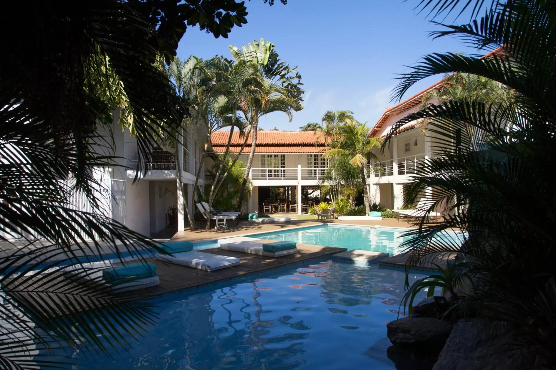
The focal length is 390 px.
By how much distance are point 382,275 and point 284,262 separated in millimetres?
2527

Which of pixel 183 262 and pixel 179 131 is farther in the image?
pixel 183 262

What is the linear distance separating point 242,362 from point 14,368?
3671mm

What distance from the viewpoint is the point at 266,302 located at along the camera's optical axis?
7.59 metres

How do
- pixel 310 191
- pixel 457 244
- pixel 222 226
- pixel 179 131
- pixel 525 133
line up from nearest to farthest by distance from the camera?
1. pixel 179 131
2. pixel 525 133
3. pixel 457 244
4. pixel 222 226
5. pixel 310 191

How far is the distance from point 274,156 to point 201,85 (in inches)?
529

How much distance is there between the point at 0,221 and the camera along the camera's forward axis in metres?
1.68

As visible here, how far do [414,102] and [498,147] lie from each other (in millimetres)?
18461

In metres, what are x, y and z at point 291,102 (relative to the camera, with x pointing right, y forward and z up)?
(0.65, 18.27, 3.88)

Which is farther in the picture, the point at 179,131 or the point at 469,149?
the point at 469,149

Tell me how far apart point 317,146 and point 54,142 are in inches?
1089

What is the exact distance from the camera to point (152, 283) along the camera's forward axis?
7.80 metres

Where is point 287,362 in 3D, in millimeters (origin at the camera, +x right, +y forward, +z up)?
(130, 5172, -2371)

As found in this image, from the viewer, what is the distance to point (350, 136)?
23.2 metres

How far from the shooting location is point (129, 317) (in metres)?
2.13

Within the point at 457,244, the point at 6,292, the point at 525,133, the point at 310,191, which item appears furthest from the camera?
the point at 310,191

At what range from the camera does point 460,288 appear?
5.70m

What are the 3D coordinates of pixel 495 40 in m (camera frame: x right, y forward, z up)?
(1.93, 3.44, 1.29)

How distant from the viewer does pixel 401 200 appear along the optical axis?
23.5 m

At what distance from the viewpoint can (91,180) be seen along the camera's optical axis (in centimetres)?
250

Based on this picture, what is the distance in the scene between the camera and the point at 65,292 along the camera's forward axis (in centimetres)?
221

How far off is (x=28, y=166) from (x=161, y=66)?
383cm

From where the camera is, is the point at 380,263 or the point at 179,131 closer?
the point at 179,131
